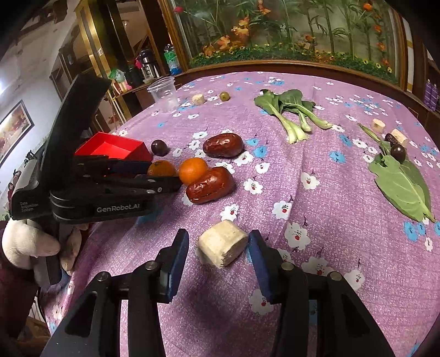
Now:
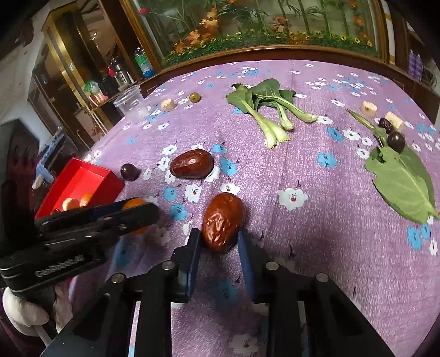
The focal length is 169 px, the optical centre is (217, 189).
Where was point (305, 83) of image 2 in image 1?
[325, 98]
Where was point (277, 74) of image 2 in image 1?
[301, 87]
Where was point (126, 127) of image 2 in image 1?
[154, 113]
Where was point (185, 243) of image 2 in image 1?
[211, 207]
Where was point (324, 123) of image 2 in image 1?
[337, 131]
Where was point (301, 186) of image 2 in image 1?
[315, 174]
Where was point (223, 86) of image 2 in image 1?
[250, 90]
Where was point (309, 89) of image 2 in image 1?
[327, 103]
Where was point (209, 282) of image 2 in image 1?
hidden
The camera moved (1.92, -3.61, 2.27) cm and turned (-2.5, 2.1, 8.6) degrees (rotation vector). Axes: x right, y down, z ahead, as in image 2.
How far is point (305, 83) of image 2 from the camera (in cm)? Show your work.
In image 1: (325, 98)
Lens distortion: too large to triangulate
Depth by eye ≈ 26.6 cm
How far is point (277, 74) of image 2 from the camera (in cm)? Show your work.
In image 1: (301, 87)
Lens distortion: too large to triangulate
Depth by eye ≈ 31.6 cm
